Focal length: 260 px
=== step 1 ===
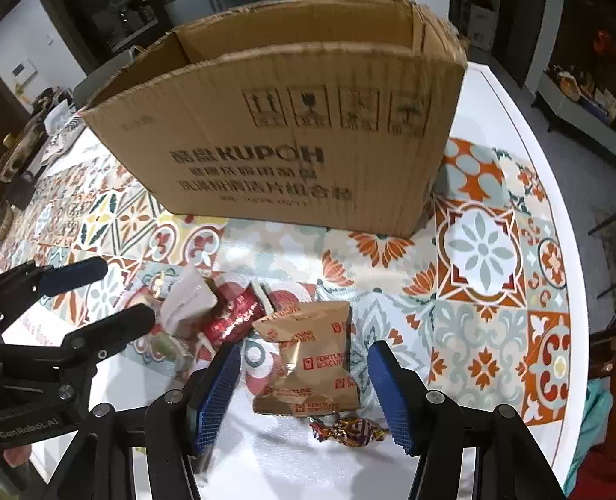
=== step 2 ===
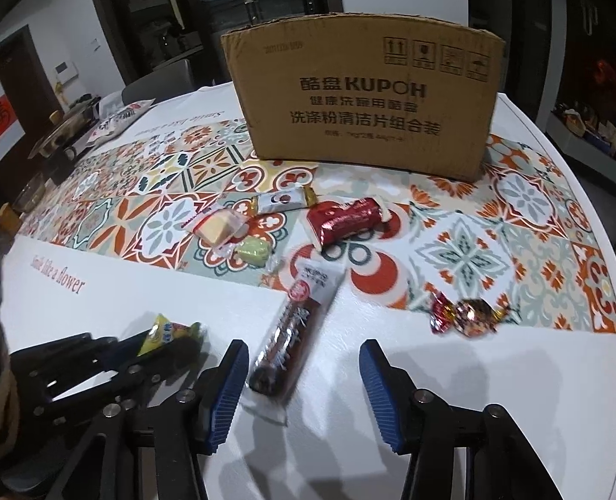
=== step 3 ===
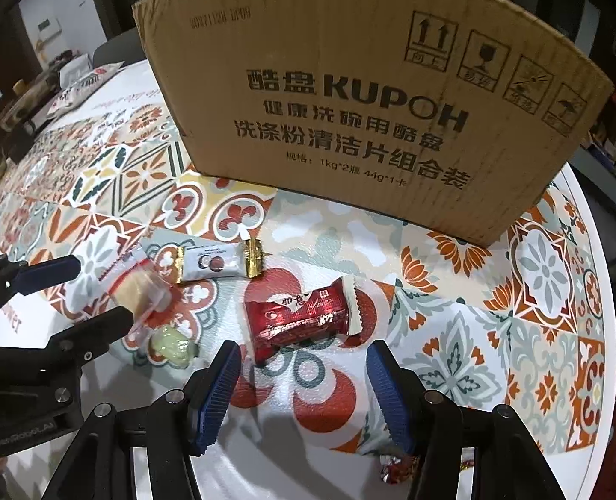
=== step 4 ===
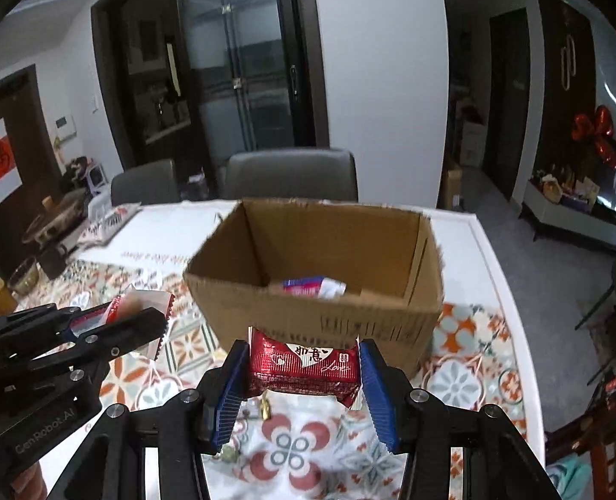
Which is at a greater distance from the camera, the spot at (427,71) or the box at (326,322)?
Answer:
the spot at (427,71)
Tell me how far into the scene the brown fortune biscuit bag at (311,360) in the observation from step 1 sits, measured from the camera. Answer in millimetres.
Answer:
~135 mm
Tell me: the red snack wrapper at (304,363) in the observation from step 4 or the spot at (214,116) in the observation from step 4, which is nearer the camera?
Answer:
the red snack wrapper at (304,363) in the observation from step 4
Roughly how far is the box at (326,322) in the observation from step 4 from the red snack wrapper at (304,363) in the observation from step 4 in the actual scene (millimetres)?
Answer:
~105 mm
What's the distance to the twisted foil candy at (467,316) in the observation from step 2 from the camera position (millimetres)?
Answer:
~130 mm
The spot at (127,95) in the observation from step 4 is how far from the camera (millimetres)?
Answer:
~1392 mm
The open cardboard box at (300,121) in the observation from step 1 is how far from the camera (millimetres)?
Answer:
~114 mm
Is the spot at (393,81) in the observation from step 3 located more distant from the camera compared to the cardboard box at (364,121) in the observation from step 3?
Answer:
no
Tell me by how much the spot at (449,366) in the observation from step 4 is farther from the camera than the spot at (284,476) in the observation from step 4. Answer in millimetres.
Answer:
~81 mm
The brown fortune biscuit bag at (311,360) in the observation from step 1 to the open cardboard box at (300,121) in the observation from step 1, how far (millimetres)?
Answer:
~123 mm
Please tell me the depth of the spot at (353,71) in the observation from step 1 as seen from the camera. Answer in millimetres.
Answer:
~83 mm
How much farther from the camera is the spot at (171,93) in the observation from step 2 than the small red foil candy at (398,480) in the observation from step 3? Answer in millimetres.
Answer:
629 mm
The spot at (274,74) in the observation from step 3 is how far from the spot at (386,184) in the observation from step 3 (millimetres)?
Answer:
~86 mm
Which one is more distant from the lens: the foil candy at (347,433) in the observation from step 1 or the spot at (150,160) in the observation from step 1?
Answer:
the spot at (150,160) in the observation from step 1
